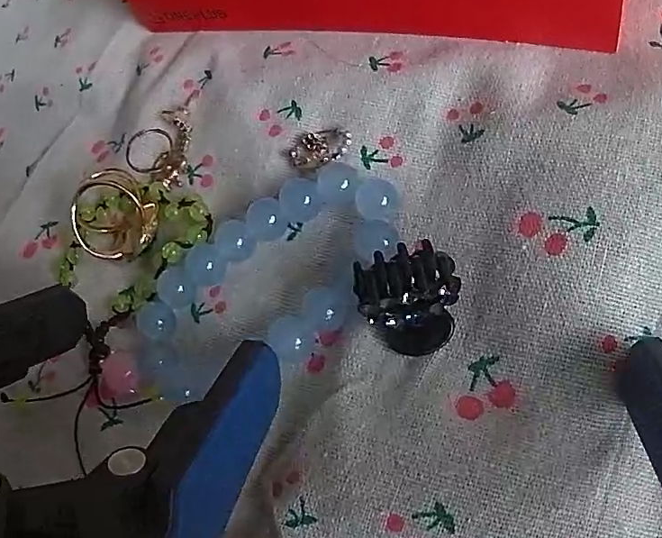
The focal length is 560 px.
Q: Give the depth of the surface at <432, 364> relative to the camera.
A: Looks like 12.5 centimetres.
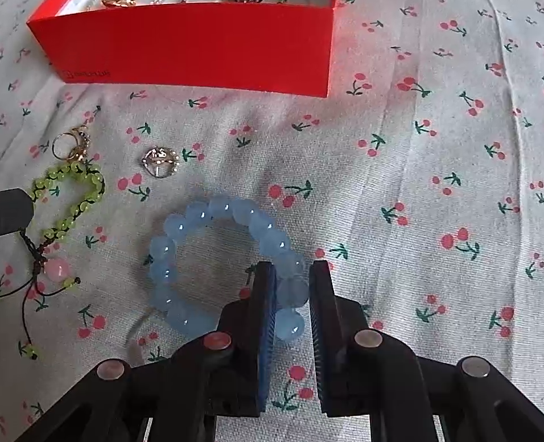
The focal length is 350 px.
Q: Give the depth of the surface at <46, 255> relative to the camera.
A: Looks like 15.1 centimetres.
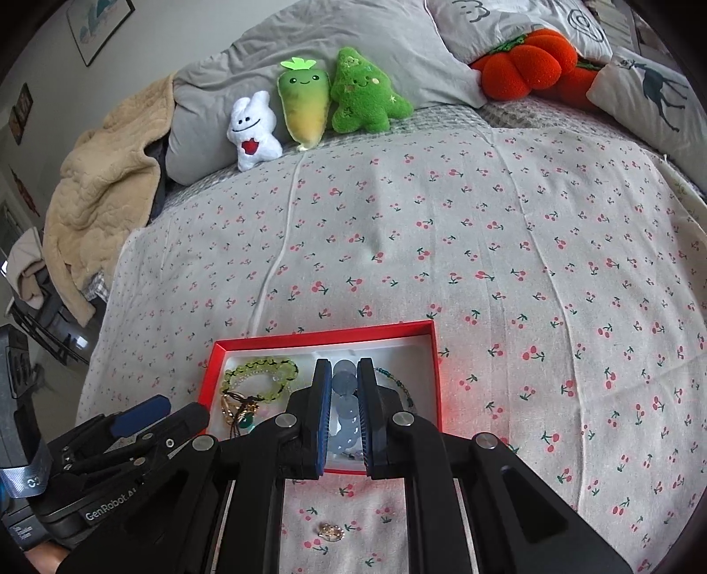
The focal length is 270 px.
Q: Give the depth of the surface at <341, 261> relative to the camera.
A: Looks like 29.1 centimetres.
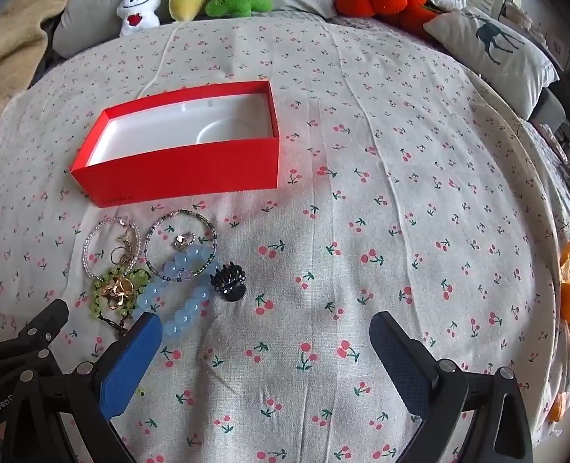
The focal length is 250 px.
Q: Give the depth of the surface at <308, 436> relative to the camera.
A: Looks like 11.4 centimetres.
